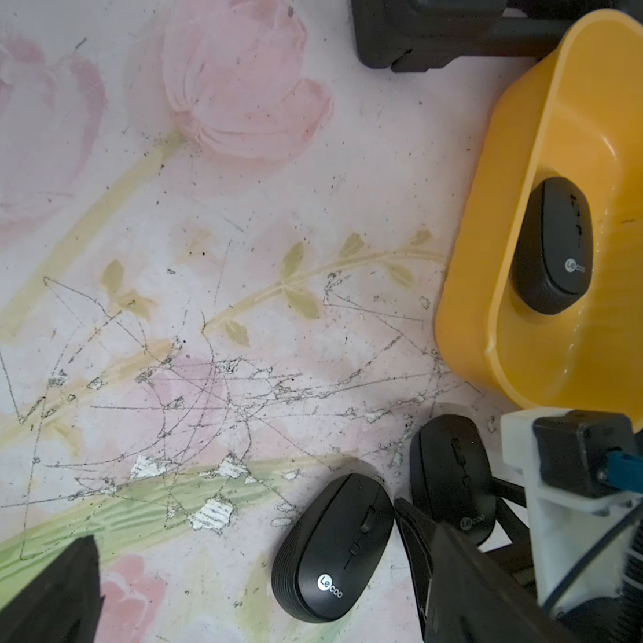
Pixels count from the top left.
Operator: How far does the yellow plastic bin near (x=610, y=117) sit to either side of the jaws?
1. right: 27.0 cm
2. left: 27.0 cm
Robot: 1
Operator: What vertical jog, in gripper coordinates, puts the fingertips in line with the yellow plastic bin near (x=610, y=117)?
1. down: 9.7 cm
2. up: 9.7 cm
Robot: 2
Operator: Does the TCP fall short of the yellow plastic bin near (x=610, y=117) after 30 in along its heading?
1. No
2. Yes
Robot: 1
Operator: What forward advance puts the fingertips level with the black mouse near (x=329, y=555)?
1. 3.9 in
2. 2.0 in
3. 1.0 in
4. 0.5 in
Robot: 1
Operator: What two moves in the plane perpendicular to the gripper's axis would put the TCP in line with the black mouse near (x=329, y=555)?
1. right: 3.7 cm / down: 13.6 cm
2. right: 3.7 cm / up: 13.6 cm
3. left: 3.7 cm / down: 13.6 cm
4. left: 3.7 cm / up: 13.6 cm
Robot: 1
